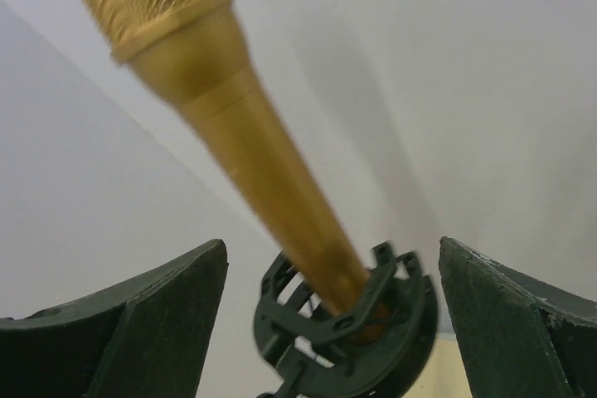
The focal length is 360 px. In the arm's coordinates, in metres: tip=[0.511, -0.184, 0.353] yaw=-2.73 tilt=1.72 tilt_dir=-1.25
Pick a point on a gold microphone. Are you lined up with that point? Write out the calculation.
Gold microphone: pixel (265, 174)
Spot straight below the gripper: (361, 304)
Offset right in the picture ≈ -0.006 m
Offset up in the picture ≈ 0.024 m
Picture right, in the arm's axes = (cos(yaw), sin(yaw)) = (cos(-2.73), sin(-2.73)) = (-0.916, -0.400)
Picture up, in the arm's axes = (-sin(yaw), cos(yaw)) = (0.400, -0.916)
Move = offset right * picture right + offset up * picture up = -0.006 * (-0.916, -0.400) + 0.024 * (0.400, -0.916) = (0.015, -0.020) m
New position = tip + move = (0.511, -0.184) + (0.015, -0.020) = (0.526, -0.204) m
Distance to move = sqrt(0.015^2 + (-0.020)^2) = 0.025 m
Lined up (within 0.02 m)? 0.025 >= 0.02, so no
